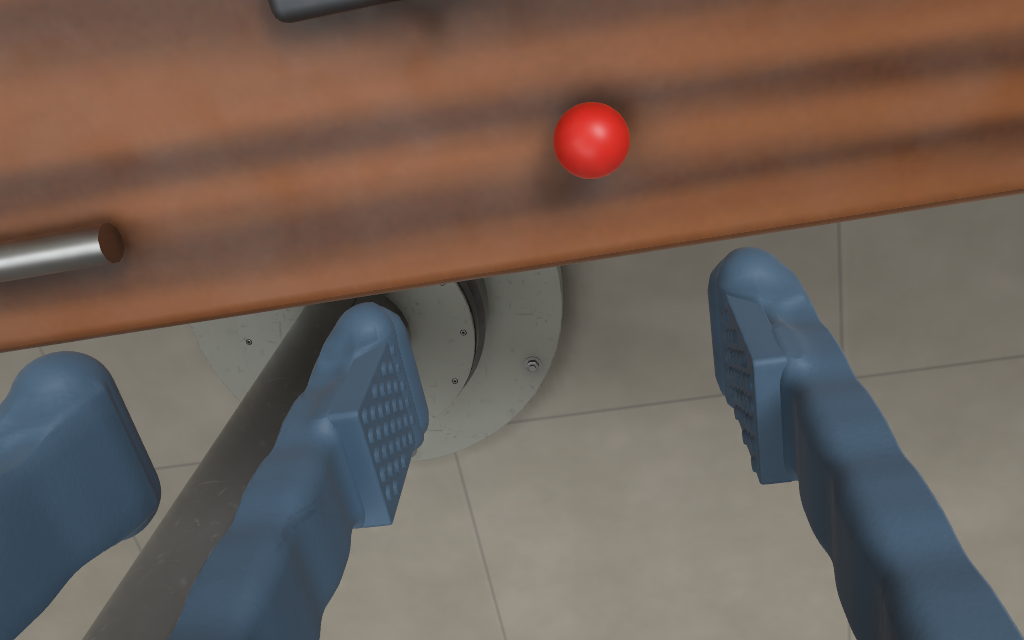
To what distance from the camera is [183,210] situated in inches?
14.20

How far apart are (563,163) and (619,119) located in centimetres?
2.7

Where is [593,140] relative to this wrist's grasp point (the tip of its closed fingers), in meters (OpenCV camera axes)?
(0.020, -0.073, 0.131)

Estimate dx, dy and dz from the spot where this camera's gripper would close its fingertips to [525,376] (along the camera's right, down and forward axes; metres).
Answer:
(0.009, 0.076, 1.024)

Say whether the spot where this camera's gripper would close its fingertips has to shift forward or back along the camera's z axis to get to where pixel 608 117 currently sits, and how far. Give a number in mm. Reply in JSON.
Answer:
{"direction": "forward", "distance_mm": 133}

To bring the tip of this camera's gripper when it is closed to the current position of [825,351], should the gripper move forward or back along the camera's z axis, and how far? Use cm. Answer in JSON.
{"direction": "back", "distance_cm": 4.1}

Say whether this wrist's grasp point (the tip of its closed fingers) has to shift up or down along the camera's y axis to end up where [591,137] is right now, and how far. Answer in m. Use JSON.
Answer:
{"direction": "up", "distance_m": 0.074}

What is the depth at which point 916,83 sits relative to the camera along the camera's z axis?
31.8 centimetres

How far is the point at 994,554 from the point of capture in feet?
4.416

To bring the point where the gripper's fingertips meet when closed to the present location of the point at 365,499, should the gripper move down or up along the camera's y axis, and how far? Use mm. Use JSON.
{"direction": "down", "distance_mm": 26}

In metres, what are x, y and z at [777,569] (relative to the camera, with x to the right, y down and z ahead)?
(0.445, 0.418, 1.388)

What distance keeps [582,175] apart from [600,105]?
27mm

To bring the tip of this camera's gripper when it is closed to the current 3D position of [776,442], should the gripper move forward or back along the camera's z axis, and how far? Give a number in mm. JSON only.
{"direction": "back", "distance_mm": 36}

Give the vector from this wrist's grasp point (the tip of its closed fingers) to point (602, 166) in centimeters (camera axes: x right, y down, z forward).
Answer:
(2.4, -6.4, 13.7)

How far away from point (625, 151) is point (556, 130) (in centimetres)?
2.8

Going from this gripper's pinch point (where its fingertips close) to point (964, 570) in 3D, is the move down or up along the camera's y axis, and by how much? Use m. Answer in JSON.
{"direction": "down", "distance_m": 0.021}

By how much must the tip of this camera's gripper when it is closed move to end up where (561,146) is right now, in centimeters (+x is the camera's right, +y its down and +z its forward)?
(0.8, -7.2, 13.8)

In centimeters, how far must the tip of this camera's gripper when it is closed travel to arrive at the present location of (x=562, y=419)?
111.9

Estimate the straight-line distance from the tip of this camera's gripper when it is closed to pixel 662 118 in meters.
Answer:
0.183

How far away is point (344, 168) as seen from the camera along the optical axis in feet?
1.141
